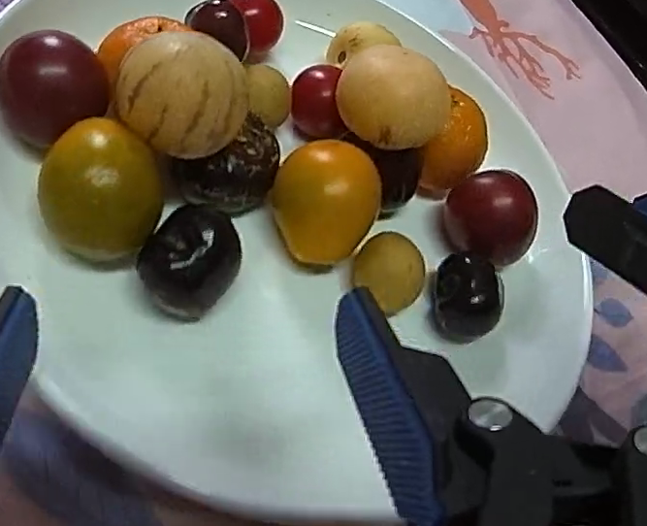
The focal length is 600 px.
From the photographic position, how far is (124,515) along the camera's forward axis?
149 mm

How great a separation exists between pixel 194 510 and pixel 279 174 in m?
0.113

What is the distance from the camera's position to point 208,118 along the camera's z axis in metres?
0.164

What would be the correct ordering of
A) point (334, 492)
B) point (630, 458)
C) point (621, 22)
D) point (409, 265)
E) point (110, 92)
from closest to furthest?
point (630, 458), point (334, 492), point (110, 92), point (409, 265), point (621, 22)

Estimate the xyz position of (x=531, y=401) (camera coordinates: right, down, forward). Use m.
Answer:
(0.075, 0.051, 0.200)

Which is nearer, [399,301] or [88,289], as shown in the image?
[88,289]

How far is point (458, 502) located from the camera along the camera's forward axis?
2.99 inches

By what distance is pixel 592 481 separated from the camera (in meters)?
0.081

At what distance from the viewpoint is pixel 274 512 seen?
0.136 metres

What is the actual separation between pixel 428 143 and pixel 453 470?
178 mm

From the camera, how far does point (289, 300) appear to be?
0.672 ft

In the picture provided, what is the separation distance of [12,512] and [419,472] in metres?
0.112

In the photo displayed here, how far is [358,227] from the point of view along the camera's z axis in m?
0.203

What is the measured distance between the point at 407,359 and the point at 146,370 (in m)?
0.095

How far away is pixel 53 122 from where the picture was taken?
171 millimetres

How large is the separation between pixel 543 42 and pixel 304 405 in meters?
0.355

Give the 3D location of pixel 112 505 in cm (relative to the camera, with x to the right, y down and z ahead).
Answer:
(-5.4, 6.9, 14.9)

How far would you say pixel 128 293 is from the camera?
0.179 meters

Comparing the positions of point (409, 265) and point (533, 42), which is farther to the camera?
point (533, 42)

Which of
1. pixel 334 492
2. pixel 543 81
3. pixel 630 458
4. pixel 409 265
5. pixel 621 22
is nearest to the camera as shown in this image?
pixel 630 458

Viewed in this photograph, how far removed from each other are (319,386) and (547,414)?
0.079 metres

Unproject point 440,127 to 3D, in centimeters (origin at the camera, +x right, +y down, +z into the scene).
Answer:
(4.5, -4.9, 21.8)

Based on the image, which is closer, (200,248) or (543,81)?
(200,248)
